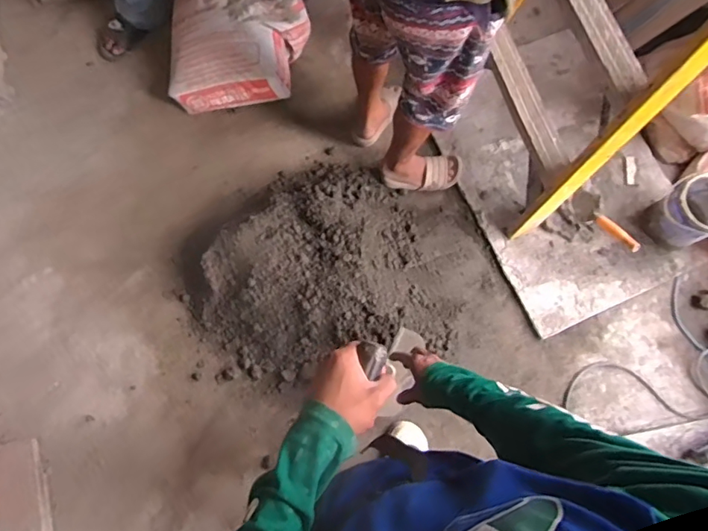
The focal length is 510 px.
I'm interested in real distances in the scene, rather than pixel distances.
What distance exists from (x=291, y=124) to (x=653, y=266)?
122.0 cm

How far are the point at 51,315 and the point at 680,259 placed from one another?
6.105 feet

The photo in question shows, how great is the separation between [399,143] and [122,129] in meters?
0.892

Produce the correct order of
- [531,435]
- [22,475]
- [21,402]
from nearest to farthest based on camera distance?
1. [531,435]
2. [22,475]
3. [21,402]

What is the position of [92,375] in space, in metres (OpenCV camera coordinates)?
(-0.715, 0.302, 1.442)

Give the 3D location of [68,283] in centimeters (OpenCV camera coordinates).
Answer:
(-82.5, 5.1, 152.4)

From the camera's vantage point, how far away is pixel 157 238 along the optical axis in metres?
1.546

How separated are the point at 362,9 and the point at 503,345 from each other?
95.9cm

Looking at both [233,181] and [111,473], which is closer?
[111,473]

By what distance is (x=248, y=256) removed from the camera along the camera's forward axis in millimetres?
1411

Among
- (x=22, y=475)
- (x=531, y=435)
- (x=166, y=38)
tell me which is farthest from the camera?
(x=166, y=38)

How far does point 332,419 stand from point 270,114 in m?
1.389

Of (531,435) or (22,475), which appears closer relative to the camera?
(531,435)

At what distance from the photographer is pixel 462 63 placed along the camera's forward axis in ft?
3.334

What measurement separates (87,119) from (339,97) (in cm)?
80.9

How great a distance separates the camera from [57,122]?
5.508 feet

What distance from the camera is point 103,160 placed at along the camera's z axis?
5.354ft

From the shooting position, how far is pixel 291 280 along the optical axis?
4.603ft

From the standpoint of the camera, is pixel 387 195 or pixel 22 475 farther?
pixel 387 195

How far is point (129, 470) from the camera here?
1.352 meters

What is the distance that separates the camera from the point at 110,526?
1.315 meters

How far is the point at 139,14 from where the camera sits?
1.667 meters

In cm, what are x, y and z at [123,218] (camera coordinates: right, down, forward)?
(-69.0, -14.0, 157.0)
